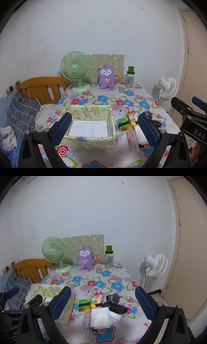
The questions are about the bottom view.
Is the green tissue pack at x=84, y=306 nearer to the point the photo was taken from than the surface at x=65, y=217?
Yes.
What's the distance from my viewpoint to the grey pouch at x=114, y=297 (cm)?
34.2 centimeters.
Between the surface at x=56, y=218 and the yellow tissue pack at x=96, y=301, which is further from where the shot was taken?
The surface at x=56, y=218.
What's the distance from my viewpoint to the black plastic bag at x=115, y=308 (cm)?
30.1 centimeters.
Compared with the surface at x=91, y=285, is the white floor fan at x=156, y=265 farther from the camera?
Yes.
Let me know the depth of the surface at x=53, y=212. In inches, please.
22.6 inches.
